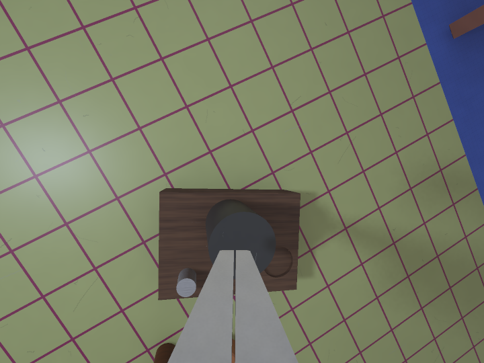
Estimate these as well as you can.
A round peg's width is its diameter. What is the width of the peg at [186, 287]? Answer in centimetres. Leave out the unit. 1.4
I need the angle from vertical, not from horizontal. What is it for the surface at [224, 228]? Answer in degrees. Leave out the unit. 90
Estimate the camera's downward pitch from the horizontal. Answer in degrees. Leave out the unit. 79
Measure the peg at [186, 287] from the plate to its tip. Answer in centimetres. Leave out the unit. 1.8
